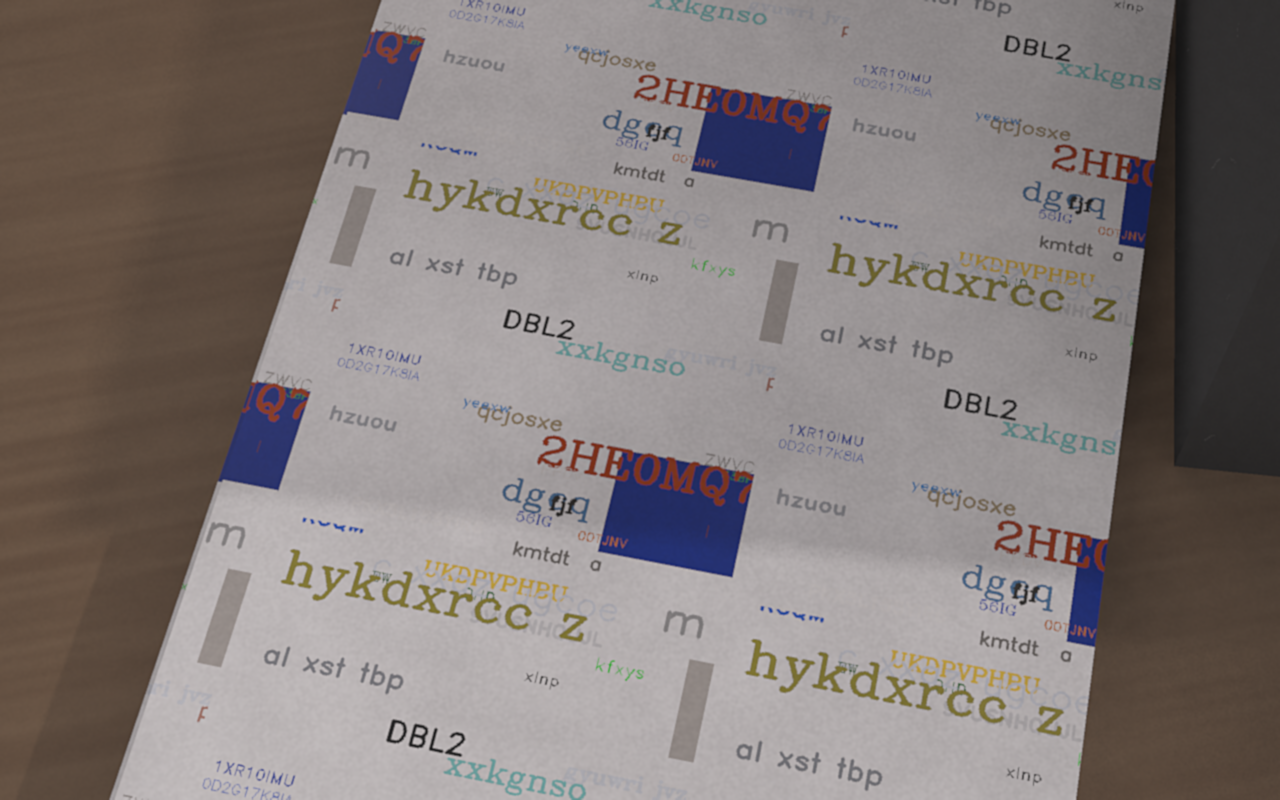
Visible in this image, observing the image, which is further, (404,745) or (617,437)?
(617,437)

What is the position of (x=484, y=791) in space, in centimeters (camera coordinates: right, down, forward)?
(-2.3, 5.7, 32.0)

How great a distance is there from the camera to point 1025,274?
361 millimetres

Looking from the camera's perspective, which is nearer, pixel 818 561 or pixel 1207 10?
pixel 818 561

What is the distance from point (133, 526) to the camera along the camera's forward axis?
1.164 feet

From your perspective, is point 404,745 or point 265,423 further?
point 265,423

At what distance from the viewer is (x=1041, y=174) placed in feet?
1.22

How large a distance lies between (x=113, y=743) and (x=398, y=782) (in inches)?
1.91

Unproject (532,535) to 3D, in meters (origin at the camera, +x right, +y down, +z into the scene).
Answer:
(-0.017, 0.021, 0.339)

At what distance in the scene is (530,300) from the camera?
359mm

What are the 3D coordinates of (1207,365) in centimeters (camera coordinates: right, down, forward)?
(8.7, -0.5, 33.9)

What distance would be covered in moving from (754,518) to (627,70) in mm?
88

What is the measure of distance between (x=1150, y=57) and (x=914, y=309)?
0.07 m

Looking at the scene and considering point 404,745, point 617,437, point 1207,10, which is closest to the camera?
point 404,745

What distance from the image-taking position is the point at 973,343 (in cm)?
35.5

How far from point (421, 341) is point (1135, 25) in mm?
137

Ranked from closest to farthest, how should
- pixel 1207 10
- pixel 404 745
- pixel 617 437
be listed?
pixel 404 745 < pixel 617 437 < pixel 1207 10

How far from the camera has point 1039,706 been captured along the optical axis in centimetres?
32.5

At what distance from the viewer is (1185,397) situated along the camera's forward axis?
1.163 ft

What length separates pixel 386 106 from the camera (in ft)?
1.24

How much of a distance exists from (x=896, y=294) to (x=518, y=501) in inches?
2.80

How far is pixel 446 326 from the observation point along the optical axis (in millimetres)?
357

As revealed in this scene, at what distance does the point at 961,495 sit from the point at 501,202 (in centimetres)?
9.1
